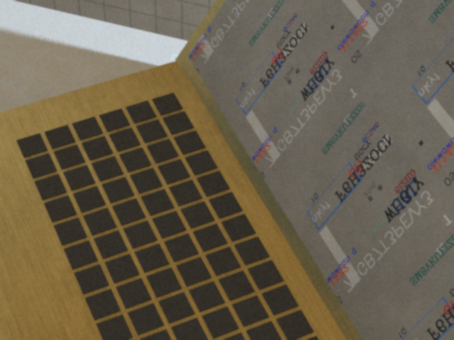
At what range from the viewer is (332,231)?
23.46 inches

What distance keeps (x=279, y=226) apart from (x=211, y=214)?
4.3 centimetres

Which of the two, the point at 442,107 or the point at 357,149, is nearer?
the point at 442,107

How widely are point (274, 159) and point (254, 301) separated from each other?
95mm

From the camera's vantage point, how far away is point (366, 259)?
57.5 centimetres

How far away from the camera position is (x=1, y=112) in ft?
2.249

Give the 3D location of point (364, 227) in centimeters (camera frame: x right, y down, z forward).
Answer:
(7.7, 3.3, 57.9)

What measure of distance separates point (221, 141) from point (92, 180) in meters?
0.089

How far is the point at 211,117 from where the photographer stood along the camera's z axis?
27.07 inches

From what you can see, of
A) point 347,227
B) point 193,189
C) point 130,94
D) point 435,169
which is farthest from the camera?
point 130,94

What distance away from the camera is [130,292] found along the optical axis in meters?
0.595

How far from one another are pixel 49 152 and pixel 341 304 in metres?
0.216

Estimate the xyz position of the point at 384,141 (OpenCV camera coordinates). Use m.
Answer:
(0.088, -0.016, 0.575)

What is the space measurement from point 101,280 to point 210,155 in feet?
0.382

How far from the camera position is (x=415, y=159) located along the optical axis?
1.830 feet

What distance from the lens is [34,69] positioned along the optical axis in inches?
28.73

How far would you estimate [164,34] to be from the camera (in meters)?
1.141

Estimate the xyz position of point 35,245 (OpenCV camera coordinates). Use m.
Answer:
(-0.115, 0.045, 0.616)

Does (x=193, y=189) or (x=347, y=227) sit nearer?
(x=347, y=227)

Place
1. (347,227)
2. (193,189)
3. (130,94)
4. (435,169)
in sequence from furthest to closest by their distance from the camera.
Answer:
(130,94), (193,189), (347,227), (435,169)

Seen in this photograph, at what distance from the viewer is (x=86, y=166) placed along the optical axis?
2.150ft

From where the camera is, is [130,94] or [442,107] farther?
[130,94]

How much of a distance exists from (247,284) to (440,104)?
153mm
